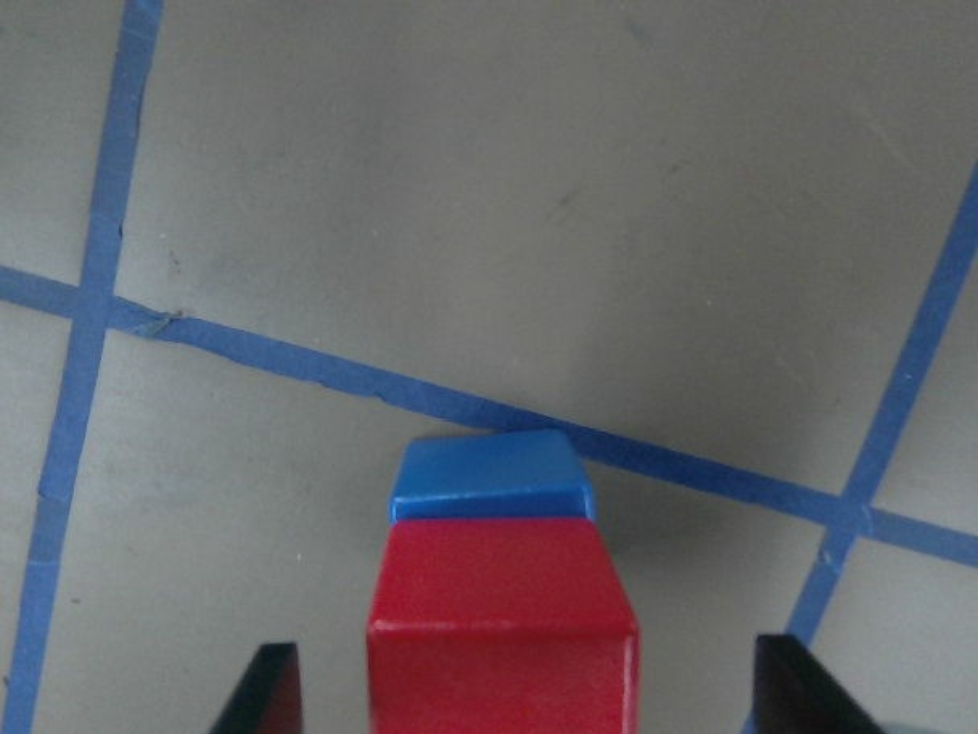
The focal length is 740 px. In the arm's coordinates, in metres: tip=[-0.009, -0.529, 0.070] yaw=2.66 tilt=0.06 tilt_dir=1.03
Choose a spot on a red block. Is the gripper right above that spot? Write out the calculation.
Red block: pixel (504, 643)
Going straight down, the gripper lands at: (523, 660)
Gap right in the picture ≈ -0.005 m
Gap up in the picture ≈ 0.016 m
Picture right, in the arm's axes = (cos(yaw), sin(yaw)) = (cos(2.66), sin(2.66)) = (-0.886, 0.463)
Picture up, in the arm's axes = (-sin(yaw), cos(yaw)) = (-0.463, -0.886)
Move = gap right × picture right + gap up × picture up = -0.005 × (-0.886, 0.463) + 0.016 × (-0.463, -0.886) = (-0.003, -0.016) m
Goal = tip + move = (-0.009, -0.529) + (-0.003, -0.016) = (-0.012, -0.545) m
Length of the move = √((-0.003)² + (-0.016)²) = 0.016 m
Lined up (within 0.02 m)? 0.016 < 0.02, so yes
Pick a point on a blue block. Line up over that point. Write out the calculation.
Blue block: pixel (491, 480)
Going straight down, the gripper lands at: (523, 660)
Gap right in the picture ≈ -0.006 m
Gap up in the picture ≈ 0.031 m
Picture right, in the arm's axes = (cos(yaw), sin(yaw)) = (cos(2.66), sin(2.66)) = (-0.886, 0.463)
Picture up, in the arm's axes = (-sin(yaw), cos(yaw)) = (-0.463, -0.886)
Move = gap right × picture right + gap up × picture up = -0.006 × (-0.886, 0.463) + 0.031 × (-0.463, -0.886) = (-0.009, -0.030) m
Goal = tip + move = (-0.009, -0.529) + (-0.009, -0.030) = (-0.018, -0.559) m
Length of the move = √((-0.009)² + (-0.030)²) = 0.031 m
Lined up before the move (within 0.02 m)? 0.031 ≥ 0.02, so no
